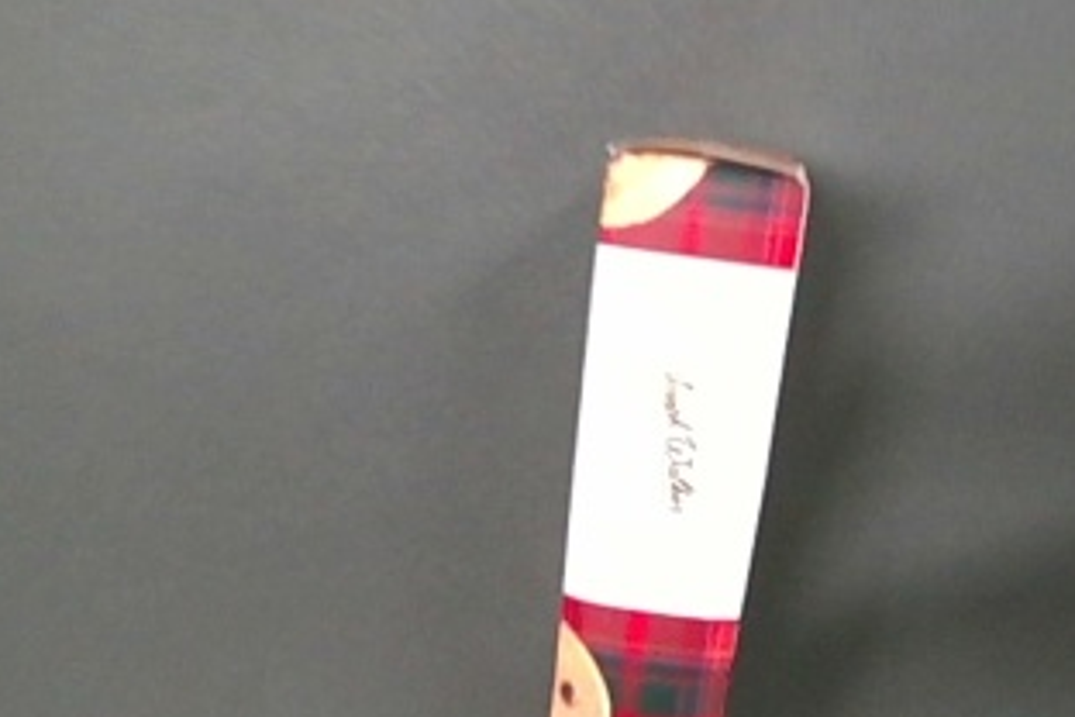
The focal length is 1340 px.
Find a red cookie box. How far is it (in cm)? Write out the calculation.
Location: (656, 663)
Edges: (554, 651), (732, 673)
Apparent span = √((732 - 554)² + (673 - 651)²) = 179 px
Physical span ≈ 3.6 cm
Depth = focal length · physical span / apparent span = 1340 · 3.6 / 179 = 26.9 cm
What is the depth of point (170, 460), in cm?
37.3
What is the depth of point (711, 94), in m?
0.340
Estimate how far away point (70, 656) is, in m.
0.387
